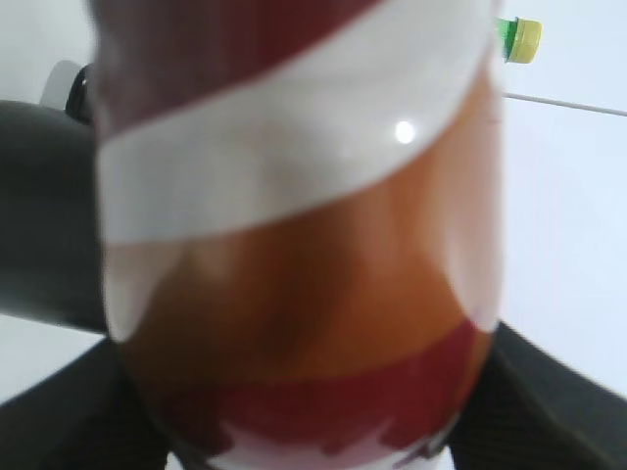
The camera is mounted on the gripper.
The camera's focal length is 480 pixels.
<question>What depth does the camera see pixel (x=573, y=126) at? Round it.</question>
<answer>The depth is 34 cm.</answer>
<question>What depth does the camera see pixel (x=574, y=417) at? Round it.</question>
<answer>The depth is 7 cm.</answer>
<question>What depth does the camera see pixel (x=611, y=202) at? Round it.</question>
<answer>The depth is 36 cm.</answer>
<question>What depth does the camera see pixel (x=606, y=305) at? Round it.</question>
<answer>The depth is 38 cm.</answer>
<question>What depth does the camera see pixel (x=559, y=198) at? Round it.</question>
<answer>The depth is 36 cm.</answer>
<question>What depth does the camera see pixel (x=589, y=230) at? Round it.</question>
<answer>The depth is 36 cm.</answer>
